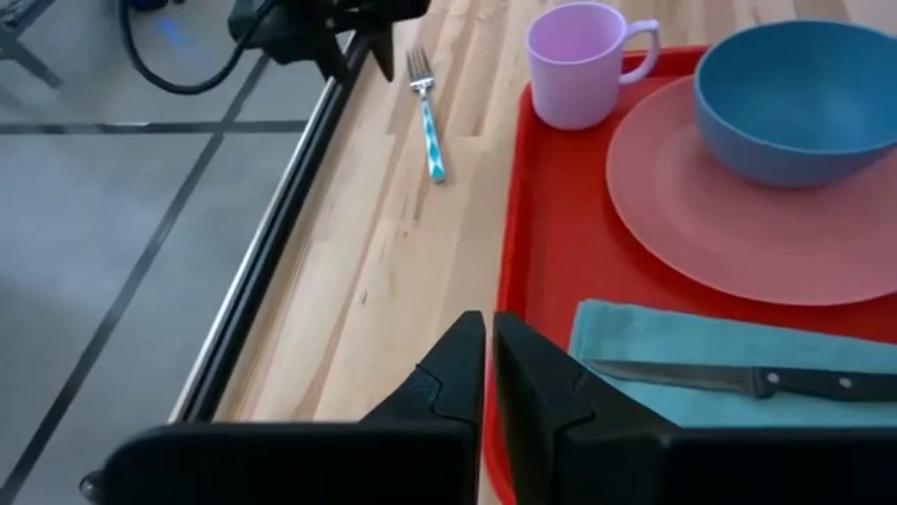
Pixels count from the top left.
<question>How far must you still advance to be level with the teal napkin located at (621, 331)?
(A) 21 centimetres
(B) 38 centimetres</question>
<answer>A</answer>
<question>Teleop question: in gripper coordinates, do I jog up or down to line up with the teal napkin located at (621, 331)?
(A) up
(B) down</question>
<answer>B</answer>
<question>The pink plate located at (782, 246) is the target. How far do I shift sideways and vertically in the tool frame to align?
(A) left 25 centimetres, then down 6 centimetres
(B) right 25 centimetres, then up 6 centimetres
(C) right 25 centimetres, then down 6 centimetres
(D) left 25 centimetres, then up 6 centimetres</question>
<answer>C</answer>
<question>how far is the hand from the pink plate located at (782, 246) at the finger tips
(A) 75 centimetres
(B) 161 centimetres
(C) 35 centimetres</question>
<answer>C</answer>
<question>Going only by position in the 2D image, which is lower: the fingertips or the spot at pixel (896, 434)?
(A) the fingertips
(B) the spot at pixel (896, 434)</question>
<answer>B</answer>
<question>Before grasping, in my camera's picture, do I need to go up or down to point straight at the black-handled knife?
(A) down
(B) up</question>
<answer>A</answer>
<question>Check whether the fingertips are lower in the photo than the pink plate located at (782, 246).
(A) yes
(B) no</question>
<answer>A</answer>
